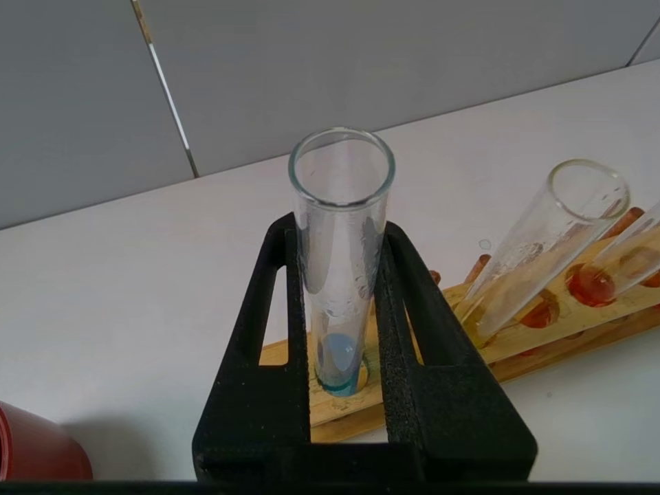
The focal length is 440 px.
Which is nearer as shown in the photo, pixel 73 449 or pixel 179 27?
pixel 73 449

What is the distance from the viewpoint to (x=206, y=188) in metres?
0.350

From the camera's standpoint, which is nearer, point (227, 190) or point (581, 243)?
point (581, 243)

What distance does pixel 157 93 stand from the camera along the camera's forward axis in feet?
0.909

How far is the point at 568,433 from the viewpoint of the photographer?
10.25 inches

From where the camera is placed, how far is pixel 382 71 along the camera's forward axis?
330 mm

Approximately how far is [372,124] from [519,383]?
0.225m

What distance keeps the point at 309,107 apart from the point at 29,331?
9.98 inches

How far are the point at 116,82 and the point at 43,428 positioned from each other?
0.197 metres

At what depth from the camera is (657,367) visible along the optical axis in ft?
0.925

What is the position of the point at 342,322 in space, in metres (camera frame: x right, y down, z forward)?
(0.003, 0.022, 0.131)

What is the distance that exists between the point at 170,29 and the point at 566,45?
31.8 centimetres

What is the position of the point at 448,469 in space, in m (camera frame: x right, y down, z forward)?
(0.018, 0.033, 0.067)

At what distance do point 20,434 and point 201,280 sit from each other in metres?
0.150

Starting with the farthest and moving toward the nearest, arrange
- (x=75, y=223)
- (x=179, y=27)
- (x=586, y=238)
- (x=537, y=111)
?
(x=537, y=111), (x=75, y=223), (x=179, y=27), (x=586, y=238)

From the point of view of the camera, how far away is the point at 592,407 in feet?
0.879

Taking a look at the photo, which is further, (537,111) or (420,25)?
(537,111)

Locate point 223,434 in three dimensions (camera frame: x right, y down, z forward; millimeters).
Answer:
(-17, 30, 69)

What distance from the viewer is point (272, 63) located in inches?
11.40

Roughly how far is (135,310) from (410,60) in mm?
266

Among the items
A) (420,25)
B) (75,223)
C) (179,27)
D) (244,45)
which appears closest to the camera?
(179,27)

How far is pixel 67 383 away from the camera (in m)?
0.266

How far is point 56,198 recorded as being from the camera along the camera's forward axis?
32.2 cm
